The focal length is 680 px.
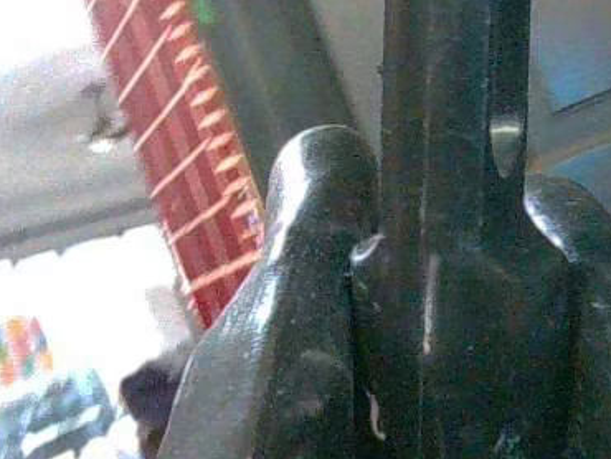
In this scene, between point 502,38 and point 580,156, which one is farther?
point 580,156

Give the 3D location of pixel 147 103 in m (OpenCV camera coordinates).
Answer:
(-0.144, -0.118, 0.637)

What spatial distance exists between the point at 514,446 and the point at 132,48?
0.632 metres

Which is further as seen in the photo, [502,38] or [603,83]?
[603,83]

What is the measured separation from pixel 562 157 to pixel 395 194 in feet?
1.808

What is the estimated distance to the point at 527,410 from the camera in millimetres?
61

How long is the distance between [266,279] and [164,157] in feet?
1.930

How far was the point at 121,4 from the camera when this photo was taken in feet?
2.090

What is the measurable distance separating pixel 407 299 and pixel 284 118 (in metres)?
0.544

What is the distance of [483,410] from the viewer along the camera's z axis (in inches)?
2.39

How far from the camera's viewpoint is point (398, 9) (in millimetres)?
58

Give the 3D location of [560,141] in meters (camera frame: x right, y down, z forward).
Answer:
(0.223, -0.077, 0.564)

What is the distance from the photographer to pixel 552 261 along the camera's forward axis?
6.0 cm

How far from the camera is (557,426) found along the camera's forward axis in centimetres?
6.2

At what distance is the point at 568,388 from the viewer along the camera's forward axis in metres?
0.061

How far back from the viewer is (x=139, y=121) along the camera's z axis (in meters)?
0.661

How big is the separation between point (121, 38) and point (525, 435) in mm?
652

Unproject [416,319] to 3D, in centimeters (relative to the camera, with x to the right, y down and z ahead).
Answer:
(1.0, 0.8, 6.1)

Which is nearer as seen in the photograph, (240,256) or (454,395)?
(454,395)

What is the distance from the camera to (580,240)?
0.067 meters
